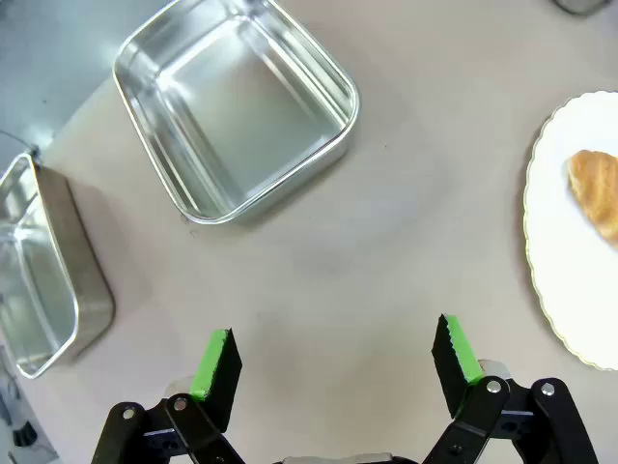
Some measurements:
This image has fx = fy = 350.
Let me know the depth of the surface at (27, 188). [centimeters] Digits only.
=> 27.8
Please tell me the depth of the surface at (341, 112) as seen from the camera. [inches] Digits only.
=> 9.6
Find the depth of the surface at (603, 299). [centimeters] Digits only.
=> 19.1
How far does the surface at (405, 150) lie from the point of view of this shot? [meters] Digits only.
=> 0.237
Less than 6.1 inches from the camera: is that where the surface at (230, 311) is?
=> No.
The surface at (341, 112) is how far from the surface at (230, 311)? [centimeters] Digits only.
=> 16.7
